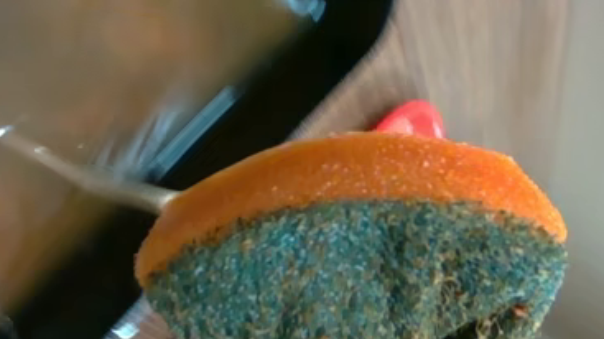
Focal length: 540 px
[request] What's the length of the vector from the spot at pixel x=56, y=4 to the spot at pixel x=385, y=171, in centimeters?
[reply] 13.7 centimeters
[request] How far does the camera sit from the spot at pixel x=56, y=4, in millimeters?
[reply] 167 millimeters
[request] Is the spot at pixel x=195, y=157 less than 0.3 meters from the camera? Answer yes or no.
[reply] Yes
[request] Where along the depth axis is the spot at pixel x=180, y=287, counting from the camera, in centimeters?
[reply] 6.9 centimeters
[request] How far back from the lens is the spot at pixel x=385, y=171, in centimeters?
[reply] 6.6 centimeters
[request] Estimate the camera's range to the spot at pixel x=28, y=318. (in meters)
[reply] 0.195 meters
